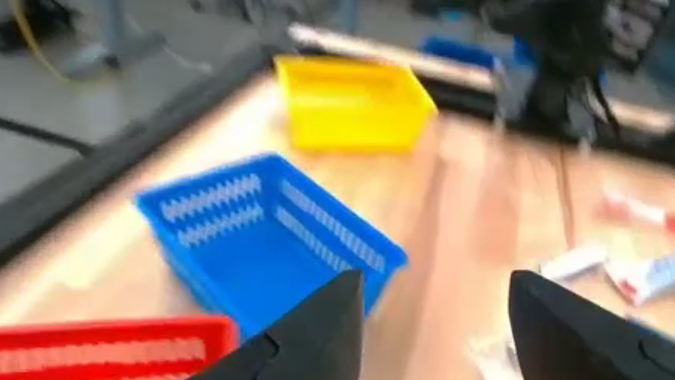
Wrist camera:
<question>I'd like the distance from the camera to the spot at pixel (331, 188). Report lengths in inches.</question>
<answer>Maybe 18.6 inches.</answer>
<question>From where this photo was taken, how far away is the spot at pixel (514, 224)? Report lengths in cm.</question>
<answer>The depth is 45.2 centimetres.</answer>
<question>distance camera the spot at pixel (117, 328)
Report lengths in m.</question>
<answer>Roughly 0.255 metres.</answer>
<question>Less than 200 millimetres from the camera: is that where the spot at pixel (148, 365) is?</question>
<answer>No.</answer>
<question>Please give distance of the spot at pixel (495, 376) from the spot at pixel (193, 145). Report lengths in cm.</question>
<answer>35.3 centimetres</answer>
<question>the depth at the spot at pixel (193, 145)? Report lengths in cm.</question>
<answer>Approximately 51.1 centimetres.</answer>
